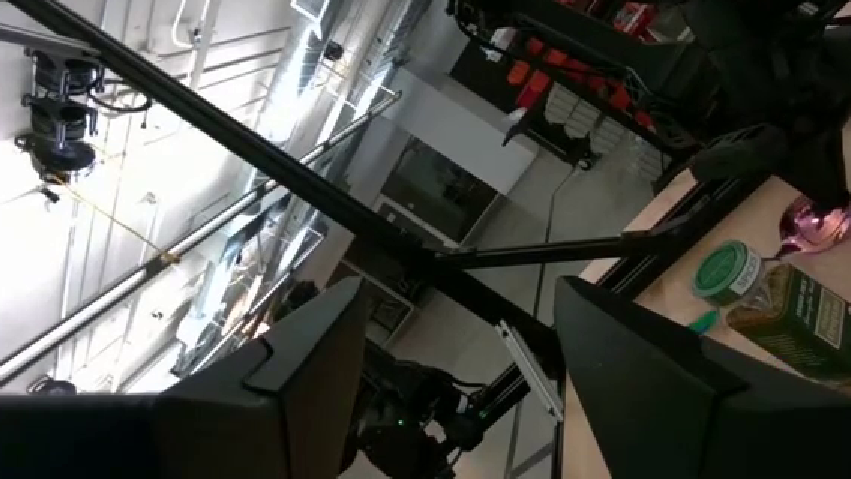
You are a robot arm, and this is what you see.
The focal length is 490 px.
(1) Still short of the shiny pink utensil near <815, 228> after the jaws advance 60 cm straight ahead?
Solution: nope
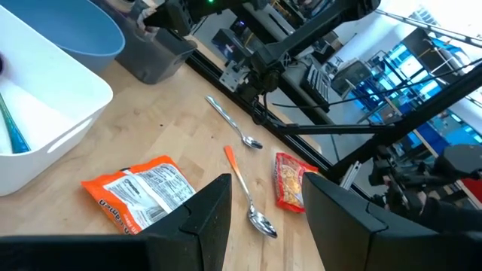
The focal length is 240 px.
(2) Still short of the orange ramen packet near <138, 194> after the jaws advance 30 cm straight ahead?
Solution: nope
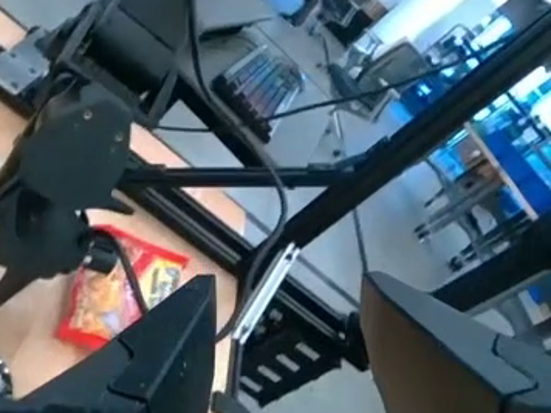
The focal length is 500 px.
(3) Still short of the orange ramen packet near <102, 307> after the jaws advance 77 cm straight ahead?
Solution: nope
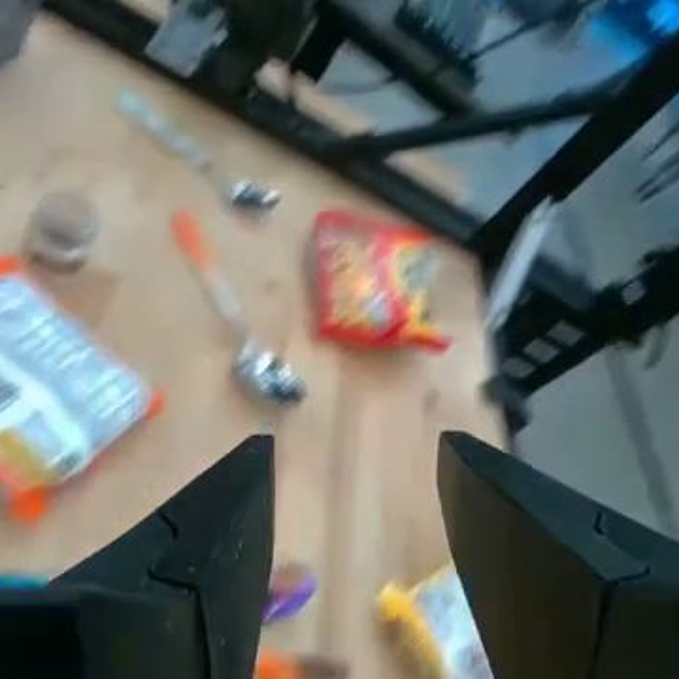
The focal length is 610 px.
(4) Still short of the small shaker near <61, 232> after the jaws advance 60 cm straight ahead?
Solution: nope
